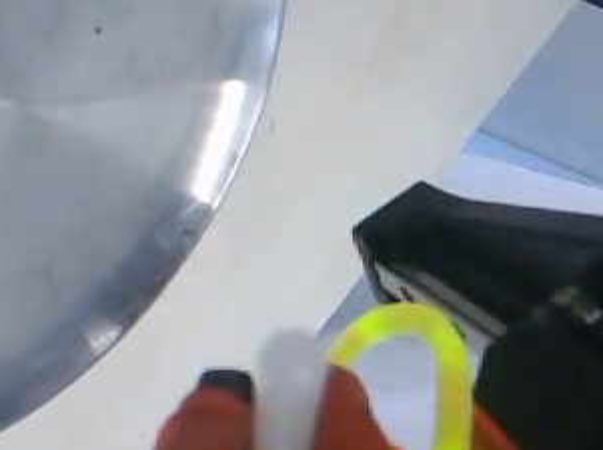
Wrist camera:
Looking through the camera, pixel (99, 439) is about 0.481 m away.
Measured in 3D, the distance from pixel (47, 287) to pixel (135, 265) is 0.046 m.
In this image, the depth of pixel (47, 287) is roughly 0.383 m.
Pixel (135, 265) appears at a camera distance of 0.418 m.
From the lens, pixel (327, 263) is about 0.626 m away.
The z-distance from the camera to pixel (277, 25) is 0.409 m.
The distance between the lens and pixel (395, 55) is 0.567 m.
